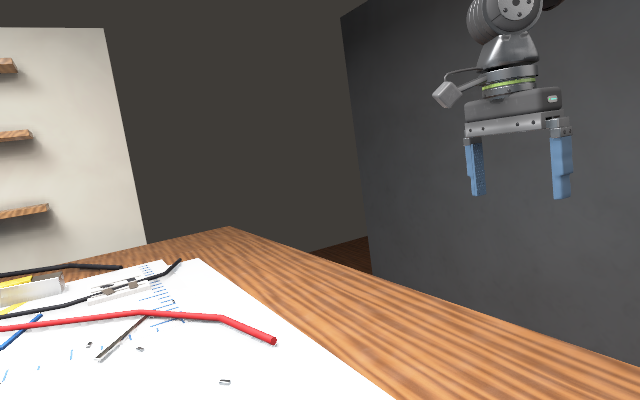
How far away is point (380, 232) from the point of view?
297.3 centimetres

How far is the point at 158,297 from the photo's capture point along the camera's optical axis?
103.6cm

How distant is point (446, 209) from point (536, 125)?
1952mm

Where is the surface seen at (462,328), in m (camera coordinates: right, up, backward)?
(0.231, -0.209, -0.679)

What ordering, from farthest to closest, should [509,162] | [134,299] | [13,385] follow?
[509,162] → [134,299] → [13,385]

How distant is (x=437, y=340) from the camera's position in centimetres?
65.2

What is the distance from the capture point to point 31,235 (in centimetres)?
176.6

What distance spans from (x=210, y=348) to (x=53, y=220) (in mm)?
1455

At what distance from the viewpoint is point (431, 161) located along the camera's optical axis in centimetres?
241.0

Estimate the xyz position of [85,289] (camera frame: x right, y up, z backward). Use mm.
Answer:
(-674, -257, -1202)

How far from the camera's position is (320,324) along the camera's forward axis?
76.8cm

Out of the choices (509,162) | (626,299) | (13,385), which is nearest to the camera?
(13,385)

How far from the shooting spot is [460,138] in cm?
219.7

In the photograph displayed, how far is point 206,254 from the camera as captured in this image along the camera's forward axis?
4.779 ft

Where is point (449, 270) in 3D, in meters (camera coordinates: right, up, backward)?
(0.759, -0.413, -2.450)

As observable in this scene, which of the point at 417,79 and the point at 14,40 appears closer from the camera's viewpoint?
the point at 14,40

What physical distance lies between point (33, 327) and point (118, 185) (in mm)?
1101

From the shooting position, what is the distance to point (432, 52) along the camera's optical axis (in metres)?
2.25

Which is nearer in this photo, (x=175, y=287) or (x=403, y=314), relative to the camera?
(x=403, y=314)

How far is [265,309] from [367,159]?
2.19m

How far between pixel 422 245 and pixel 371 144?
30.26 inches

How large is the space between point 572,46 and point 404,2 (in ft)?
3.36

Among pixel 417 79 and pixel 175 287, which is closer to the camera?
pixel 175 287
